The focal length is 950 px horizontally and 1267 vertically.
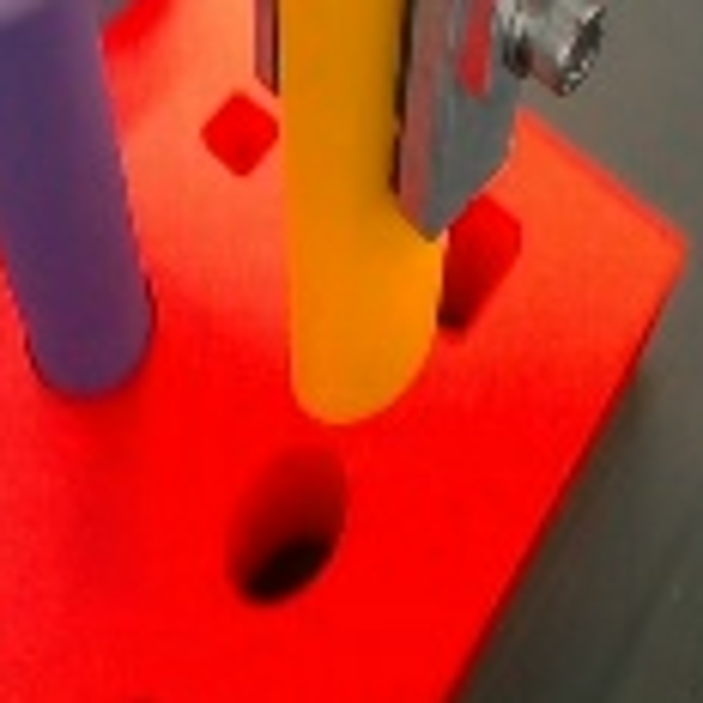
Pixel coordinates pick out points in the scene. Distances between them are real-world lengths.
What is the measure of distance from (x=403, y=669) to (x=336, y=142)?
0.115m

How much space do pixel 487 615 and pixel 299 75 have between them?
0.127 m

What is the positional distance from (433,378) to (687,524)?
0.317 feet

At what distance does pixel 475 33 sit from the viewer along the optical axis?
11.3cm

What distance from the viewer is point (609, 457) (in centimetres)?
29.9

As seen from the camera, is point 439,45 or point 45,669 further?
point 45,669

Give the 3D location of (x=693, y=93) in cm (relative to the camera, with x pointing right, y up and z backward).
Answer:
(13.0, 7.4, -36.2)

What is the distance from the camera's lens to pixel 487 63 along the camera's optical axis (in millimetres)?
115

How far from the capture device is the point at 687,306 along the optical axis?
32.3 cm

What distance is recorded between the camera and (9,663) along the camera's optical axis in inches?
8.54

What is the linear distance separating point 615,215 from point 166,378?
132 mm

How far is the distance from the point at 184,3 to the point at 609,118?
161 mm

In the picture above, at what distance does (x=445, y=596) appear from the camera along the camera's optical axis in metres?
0.229

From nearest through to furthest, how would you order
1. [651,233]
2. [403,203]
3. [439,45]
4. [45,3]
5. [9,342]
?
[439,45]
[403,203]
[45,3]
[9,342]
[651,233]

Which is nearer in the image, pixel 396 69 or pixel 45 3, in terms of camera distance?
pixel 396 69

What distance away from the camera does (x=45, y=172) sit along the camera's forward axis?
0.188m

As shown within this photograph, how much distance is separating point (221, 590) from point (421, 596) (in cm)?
4.8

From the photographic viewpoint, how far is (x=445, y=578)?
9.09 inches

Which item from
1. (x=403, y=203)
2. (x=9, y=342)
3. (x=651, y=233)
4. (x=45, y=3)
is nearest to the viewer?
(x=403, y=203)

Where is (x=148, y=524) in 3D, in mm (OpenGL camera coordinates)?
(-50, -32, -232)

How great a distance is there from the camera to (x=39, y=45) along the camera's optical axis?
167 mm

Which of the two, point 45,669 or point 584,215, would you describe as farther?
point 584,215

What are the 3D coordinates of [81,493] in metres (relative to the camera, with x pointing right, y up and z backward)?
(-0.067, -0.026, -0.234)
